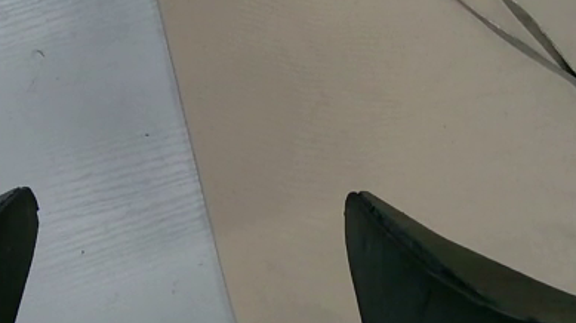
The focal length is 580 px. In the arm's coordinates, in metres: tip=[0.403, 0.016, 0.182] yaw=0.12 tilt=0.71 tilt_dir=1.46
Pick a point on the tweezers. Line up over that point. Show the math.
Tweezers: pixel (556, 62)
Where the gripper would land: (148, 106)
Error right in the picture ≈ 0.244 m
Error up in the picture ≈ 0.021 m
Picture right, in the arm's axes = (cos(yaw), sin(yaw)) = (cos(0.12), sin(0.12)) = (0.993, 0.120)
Picture up, in the arm's axes = (-sin(yaw), cos(yaw)) = (-0.120, 0.993)
Move = error right × picture right + error up × picture up = 0.244 × (0.993, 0.120) + 0.021 × (-0.120, 0.993) = (0.240, 0.050) m
Goal = tip + move = (0.403, 0.016) + (0.240, 0.050) = (0.643, 0.066) m
Length of the move = √(0.240² + 0.050²) = 0.245 m
Lined up to begin with (within 0.02 m)? 0.245 ≥ 0.02, so no
